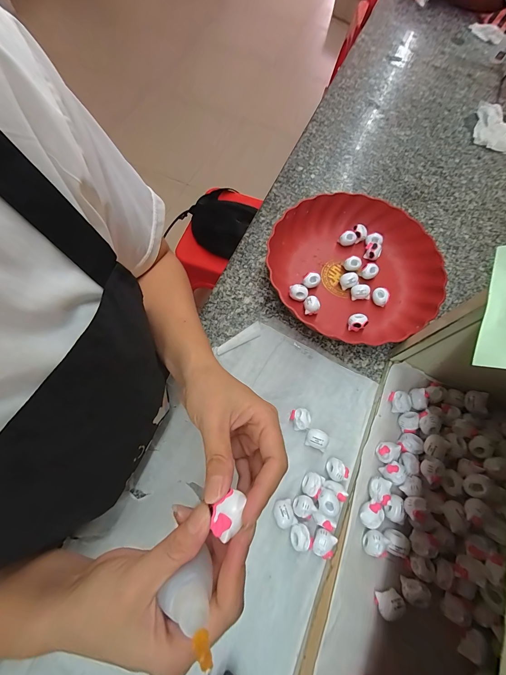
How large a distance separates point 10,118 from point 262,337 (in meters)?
0.304

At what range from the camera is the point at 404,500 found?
299mm

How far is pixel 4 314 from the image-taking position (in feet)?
0.516

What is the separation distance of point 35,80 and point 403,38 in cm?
100.7

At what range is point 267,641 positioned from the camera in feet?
0.911

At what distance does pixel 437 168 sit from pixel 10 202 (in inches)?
26.64

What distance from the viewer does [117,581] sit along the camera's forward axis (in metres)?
0.153

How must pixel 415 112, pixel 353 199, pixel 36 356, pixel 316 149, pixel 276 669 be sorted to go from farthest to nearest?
pixel 415 112 > pixel 316 149 > pixel 353 199 > pixel 276 669 > pixel 36 356

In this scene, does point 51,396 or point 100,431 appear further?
point 100,431

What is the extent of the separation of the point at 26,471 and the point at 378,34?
1.138 metres

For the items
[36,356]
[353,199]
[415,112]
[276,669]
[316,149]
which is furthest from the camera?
[415,112]

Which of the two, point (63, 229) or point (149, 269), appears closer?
point (63, 229)

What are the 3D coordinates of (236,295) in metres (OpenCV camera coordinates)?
(-0.024, -0.062, 0.421)

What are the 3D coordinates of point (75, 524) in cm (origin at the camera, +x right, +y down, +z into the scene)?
(-14.9, 15.7, 24.0)

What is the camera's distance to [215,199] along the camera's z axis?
74.0 centimetres

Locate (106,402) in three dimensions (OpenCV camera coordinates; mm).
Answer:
(-111, 50, 217)

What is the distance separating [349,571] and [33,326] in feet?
1.153

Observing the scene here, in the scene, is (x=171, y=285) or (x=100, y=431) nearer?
(x=100, y=431)

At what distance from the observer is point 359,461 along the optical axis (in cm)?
33.0

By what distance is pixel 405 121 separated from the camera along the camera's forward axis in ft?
2.004

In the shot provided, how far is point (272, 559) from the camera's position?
302 millimetres

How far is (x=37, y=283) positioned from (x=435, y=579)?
421 millimetres

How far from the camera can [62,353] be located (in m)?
0.183
